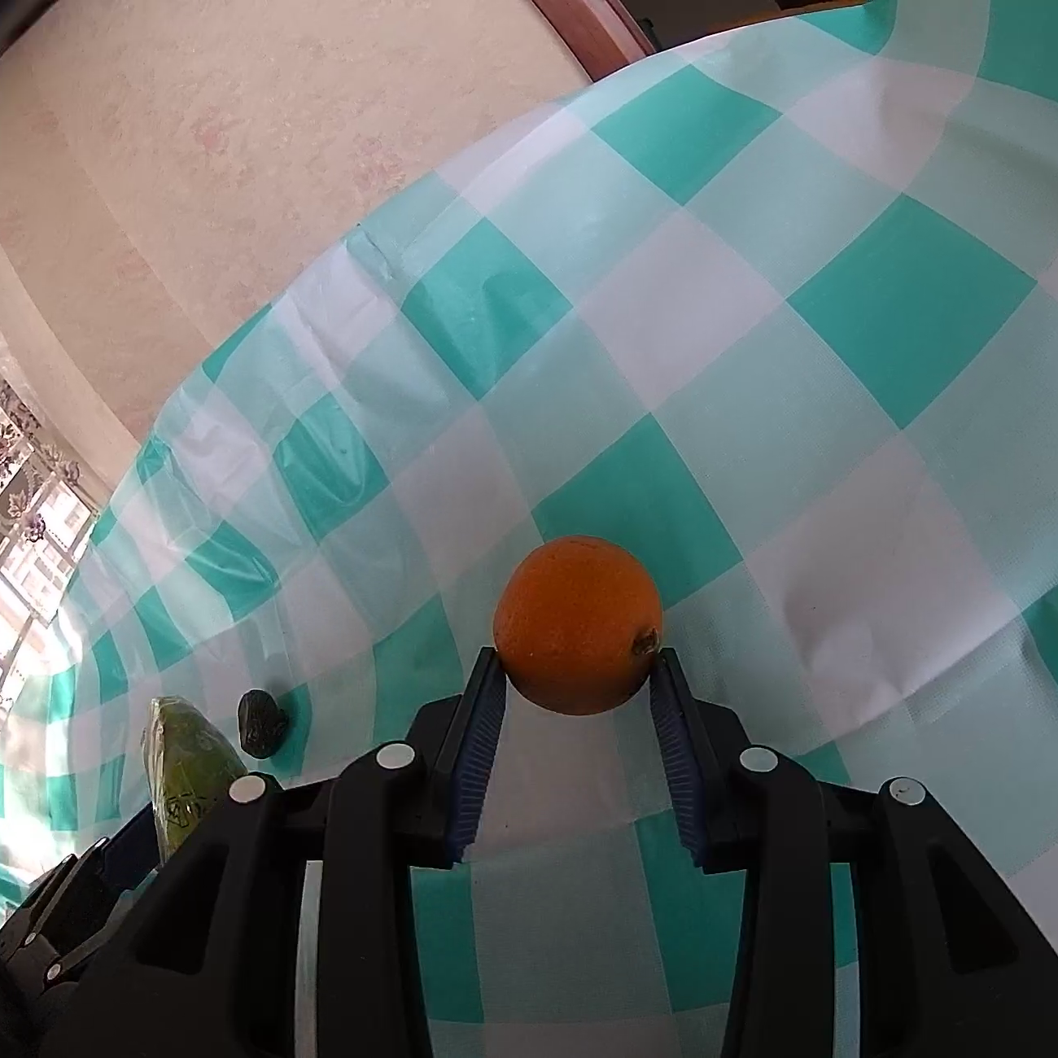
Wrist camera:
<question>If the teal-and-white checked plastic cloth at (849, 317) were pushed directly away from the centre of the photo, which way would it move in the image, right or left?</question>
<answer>Right</answer>
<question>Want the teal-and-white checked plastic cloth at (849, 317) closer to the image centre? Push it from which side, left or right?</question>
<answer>Right</answer>
